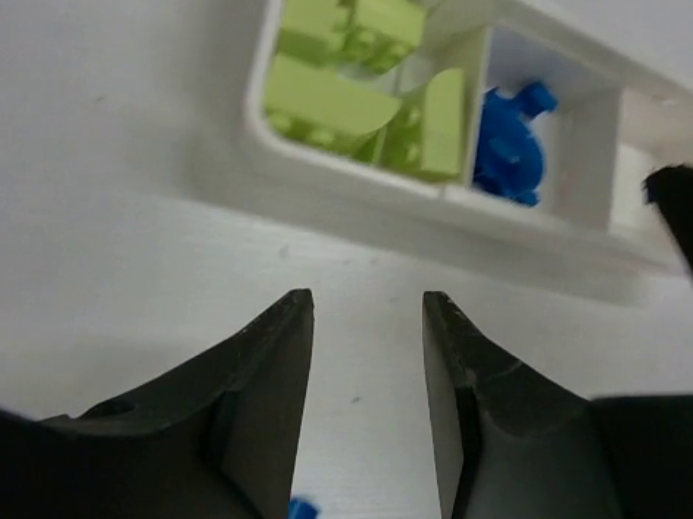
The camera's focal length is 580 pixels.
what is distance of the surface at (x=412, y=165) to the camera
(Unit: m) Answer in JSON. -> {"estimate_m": 0.242}
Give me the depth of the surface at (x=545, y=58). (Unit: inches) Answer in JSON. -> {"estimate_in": 10.5}
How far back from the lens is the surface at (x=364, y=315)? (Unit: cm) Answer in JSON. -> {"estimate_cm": 26.4}
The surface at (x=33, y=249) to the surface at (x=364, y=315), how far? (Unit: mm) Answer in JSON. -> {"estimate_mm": 133}
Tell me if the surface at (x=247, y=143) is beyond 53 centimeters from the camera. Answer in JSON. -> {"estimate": false}
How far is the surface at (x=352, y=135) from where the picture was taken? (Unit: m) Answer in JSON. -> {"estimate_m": 0.202}
